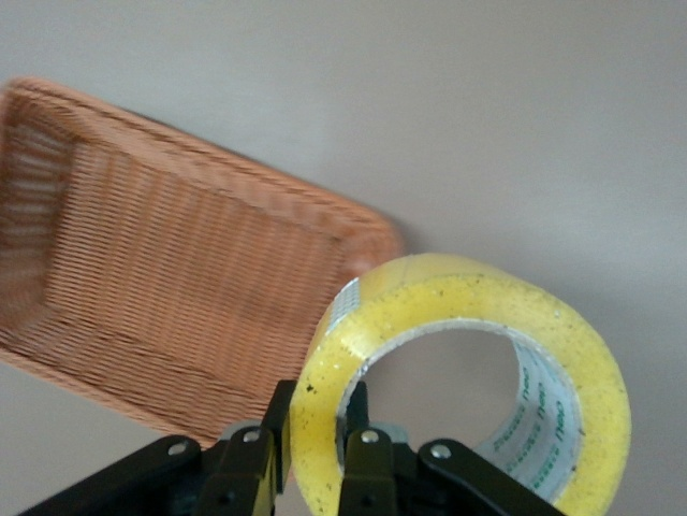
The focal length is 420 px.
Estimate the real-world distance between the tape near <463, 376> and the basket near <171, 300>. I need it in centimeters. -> around 28.6 cm
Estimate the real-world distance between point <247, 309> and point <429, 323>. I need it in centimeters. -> around 28.9 cm
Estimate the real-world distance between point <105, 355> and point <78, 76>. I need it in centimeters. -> around 26.0 cm
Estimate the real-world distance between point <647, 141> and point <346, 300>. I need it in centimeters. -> around 32.7 cm
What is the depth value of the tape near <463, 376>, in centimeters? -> around 38.4 cm
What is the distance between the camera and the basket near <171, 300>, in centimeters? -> around 40.0 cm
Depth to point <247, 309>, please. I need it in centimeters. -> around 39.2 cm
